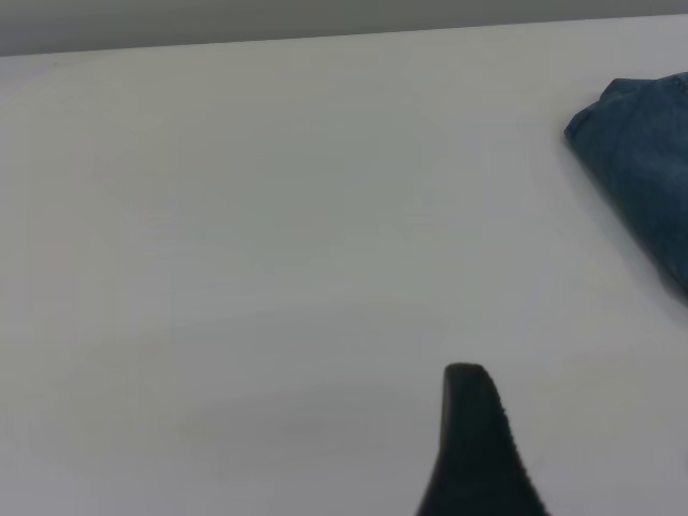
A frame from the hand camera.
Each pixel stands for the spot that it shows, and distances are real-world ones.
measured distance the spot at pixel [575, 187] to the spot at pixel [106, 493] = 44.5 centimeters
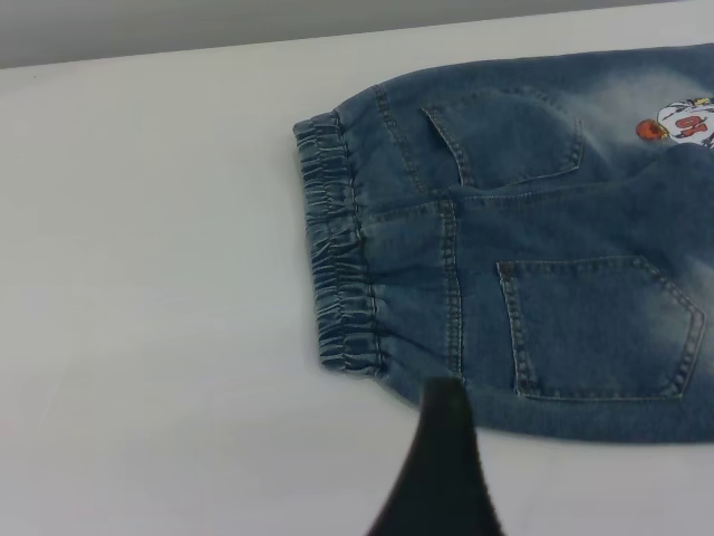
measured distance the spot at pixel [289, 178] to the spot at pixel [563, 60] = 30.1 centimeters
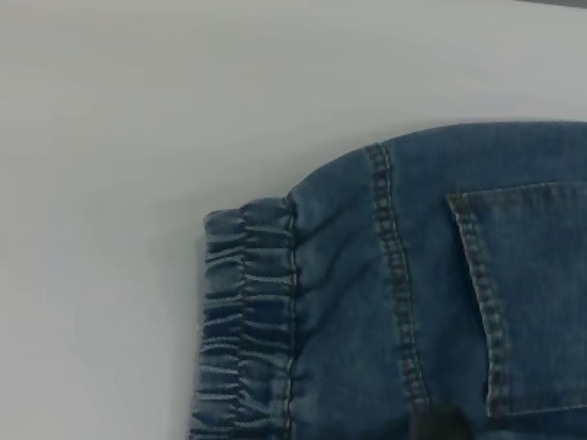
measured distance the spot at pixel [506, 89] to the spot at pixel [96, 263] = 24.7 centimeters
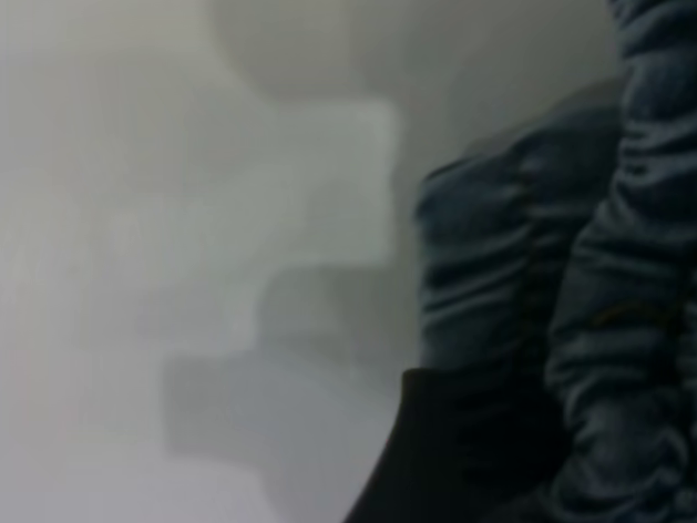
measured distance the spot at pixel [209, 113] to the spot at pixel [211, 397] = 5.9 centimeters
